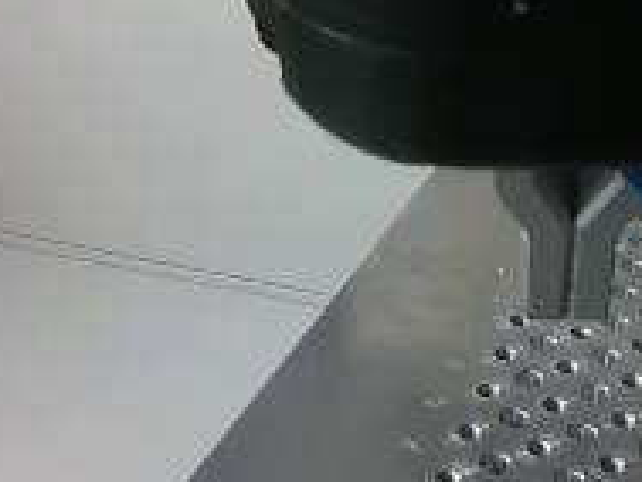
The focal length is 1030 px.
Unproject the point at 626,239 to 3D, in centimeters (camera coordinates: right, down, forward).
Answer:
(11.4, -0.1, 37.7)

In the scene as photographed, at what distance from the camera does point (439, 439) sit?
28.0 centimetres

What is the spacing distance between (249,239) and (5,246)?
0.435 meters

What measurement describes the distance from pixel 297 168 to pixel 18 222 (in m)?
0.519

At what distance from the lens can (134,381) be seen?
1421mm

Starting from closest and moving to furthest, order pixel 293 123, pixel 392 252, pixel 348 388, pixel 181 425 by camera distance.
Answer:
1. pixel 348 388
2. pixel 392 252
3. pixel 181 425
4. pixel 293 123

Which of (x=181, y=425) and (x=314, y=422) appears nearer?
(x=314, y=422)

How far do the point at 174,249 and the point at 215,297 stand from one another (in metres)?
0.101

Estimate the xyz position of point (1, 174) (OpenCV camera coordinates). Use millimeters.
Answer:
(-485, -102, 1702)

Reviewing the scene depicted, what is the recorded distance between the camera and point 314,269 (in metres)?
1.533

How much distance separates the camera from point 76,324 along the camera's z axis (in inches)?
60.98

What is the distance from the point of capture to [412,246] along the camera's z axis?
375mm

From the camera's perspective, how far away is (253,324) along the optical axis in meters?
1.529

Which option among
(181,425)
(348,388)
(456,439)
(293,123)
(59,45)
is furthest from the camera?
(59,45)

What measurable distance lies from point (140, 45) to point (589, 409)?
1.270 metres

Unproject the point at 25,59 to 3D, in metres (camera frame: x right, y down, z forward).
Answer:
(-0.416, -0.260, 1.575)

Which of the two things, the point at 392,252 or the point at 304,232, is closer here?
the point at 392,252

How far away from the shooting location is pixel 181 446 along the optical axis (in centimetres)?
130.4

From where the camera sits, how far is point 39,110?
1609mm

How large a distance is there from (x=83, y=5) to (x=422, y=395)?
1292 mm

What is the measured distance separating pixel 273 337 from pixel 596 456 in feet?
4.046

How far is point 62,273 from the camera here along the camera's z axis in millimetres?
1666

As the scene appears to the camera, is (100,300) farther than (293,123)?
Yes
